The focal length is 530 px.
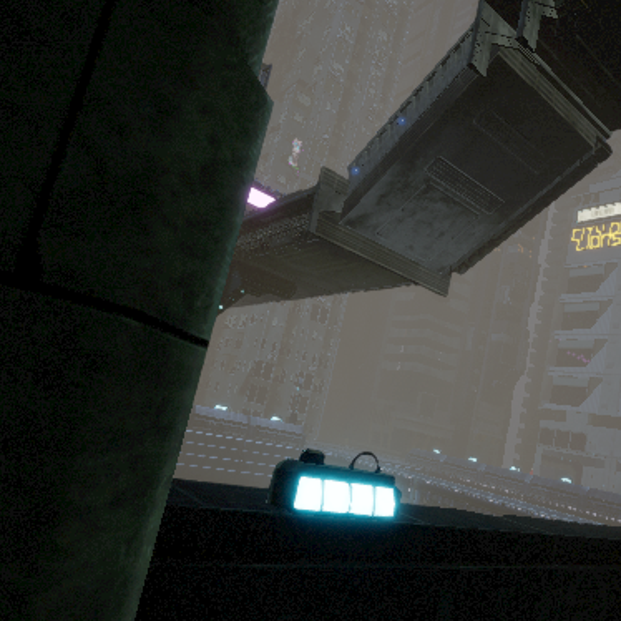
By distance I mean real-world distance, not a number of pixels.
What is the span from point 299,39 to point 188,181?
90.5 metres

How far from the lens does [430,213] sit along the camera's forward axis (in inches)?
593

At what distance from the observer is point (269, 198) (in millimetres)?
26231

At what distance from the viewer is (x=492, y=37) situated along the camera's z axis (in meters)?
11.3

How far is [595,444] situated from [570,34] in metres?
73.0

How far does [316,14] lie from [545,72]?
7557 cm

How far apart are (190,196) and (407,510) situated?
5517mm

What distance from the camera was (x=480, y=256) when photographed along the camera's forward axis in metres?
16.9

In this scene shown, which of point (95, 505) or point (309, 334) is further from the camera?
point (309, 334)

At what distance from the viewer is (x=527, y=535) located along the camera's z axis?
5945 mm

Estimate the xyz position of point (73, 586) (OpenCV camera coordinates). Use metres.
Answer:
(-0.43, 0.51, 1.02)

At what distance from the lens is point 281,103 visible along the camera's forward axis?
78.1 metres

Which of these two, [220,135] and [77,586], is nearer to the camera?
[77,586]

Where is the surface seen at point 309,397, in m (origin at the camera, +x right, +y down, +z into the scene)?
(0.09, 11.43, 69.22)

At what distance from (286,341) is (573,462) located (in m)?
44.7

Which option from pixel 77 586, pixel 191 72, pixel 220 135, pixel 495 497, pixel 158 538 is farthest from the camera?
pixel 495 497

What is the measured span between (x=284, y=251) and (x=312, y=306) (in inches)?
2052

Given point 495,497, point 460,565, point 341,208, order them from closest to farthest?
point 460,565
point 341,208
point 495,497

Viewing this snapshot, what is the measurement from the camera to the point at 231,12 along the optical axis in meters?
1.31

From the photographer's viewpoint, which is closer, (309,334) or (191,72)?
(191,72)

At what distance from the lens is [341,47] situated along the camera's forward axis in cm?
7491

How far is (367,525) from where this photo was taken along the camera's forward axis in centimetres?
472

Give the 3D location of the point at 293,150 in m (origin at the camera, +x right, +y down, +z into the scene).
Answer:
(-1.92, -20.74, 71.62)
